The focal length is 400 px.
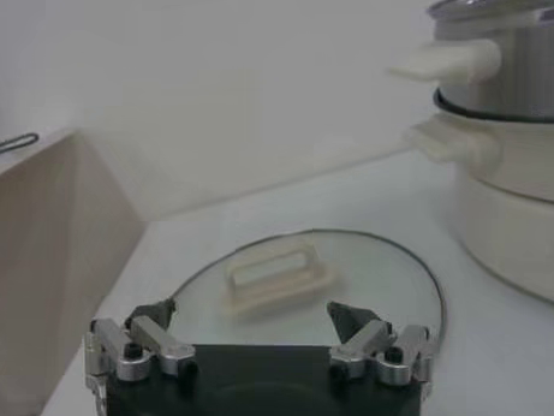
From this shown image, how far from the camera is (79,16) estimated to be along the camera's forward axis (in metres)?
0.57

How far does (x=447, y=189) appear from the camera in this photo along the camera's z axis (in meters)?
0.51

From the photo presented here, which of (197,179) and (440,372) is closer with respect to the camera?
(440,372)

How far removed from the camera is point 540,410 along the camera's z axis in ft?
0.81

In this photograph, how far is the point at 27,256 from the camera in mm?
709

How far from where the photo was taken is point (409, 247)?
424 millimetres

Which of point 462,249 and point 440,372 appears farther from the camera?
point 462,249

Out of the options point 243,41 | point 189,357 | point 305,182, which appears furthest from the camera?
point 305,182

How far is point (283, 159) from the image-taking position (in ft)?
2.14

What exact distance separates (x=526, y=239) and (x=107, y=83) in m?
0.58

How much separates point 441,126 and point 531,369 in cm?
18.3

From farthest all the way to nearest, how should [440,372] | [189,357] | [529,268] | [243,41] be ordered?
[243,41] → [529,268] → [440,372] → [189,357]

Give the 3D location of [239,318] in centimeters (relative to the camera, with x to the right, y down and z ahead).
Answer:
(-3.7, 10.7, 38.1)

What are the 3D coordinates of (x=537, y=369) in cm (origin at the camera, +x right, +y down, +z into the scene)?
(16.6, 10.4, 26.9)

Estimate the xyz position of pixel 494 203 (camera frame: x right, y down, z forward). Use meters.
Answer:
(0.163, -0.003, 0.316)

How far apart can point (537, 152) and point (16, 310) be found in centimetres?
88.3

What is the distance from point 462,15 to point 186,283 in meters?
0.37

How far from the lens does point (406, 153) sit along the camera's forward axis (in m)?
0.64

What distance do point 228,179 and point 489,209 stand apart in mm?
424

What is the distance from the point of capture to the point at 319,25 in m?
0.58

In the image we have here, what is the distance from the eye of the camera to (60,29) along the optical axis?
1.887ft

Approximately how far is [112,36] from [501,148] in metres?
0.54

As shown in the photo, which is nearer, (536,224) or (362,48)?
(536,224)
